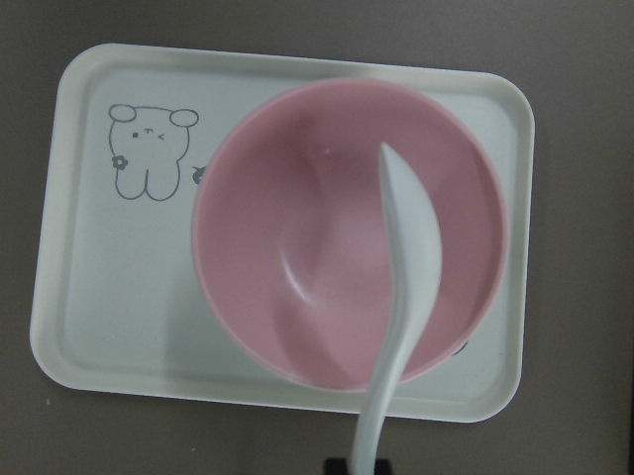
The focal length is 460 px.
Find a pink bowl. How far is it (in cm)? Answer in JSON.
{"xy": [289, 242], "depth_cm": 26.6}
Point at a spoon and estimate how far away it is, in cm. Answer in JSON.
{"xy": [412, 227], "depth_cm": 23.0}
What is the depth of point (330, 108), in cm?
22.0
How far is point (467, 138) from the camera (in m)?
0.22
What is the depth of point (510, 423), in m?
0.29
